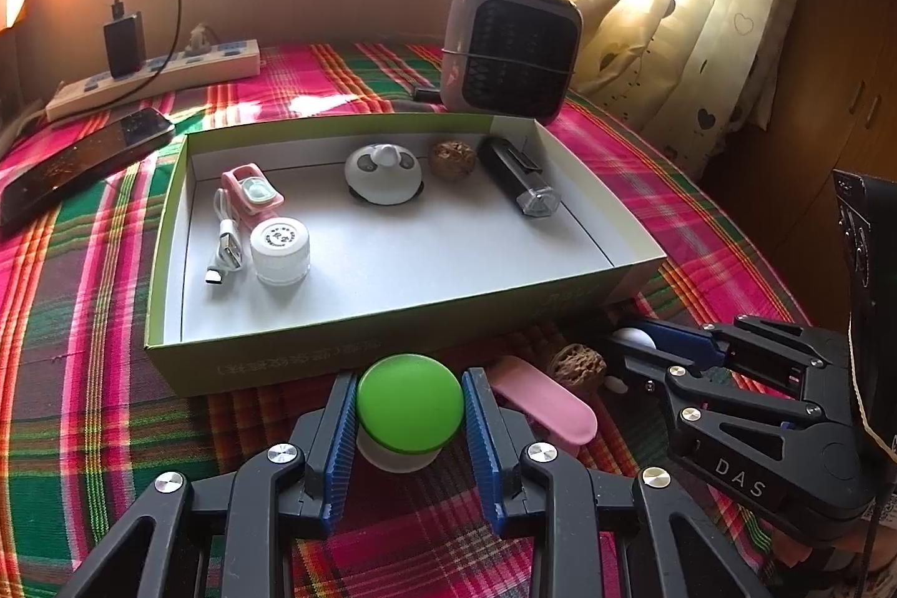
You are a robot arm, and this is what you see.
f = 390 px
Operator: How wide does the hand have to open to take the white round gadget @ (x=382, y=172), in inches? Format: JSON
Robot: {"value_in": 2}
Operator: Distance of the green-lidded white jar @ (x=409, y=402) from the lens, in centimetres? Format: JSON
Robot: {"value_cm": 11}
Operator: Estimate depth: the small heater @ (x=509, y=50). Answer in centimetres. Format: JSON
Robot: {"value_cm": 26}
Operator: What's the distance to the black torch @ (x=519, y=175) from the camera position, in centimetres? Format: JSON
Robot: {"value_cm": 23}
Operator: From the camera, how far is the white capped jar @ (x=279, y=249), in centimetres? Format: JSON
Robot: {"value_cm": 16}
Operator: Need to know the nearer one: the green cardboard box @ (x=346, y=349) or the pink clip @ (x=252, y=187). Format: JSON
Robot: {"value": "green cardboard box"}
